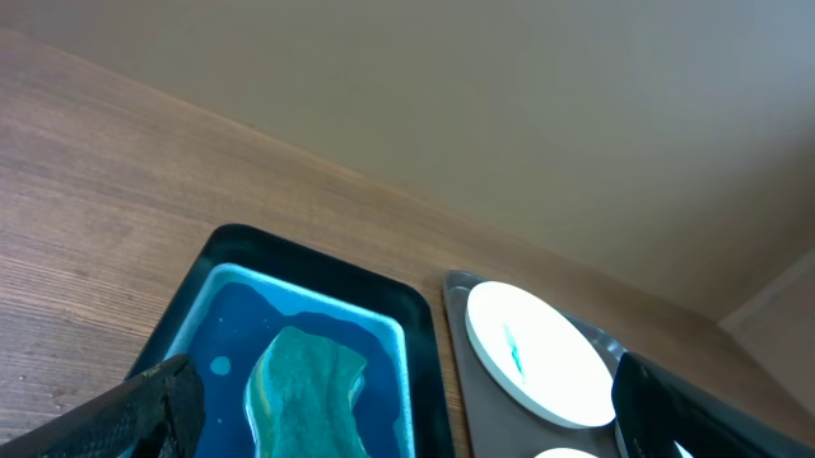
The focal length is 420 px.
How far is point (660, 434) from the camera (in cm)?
7.8
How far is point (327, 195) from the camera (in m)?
0.52
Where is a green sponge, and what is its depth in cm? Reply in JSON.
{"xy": [303, 377], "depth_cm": 25.0}
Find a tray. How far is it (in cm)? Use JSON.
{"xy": [511, 434], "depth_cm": 34.3}
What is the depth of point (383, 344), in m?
0.35
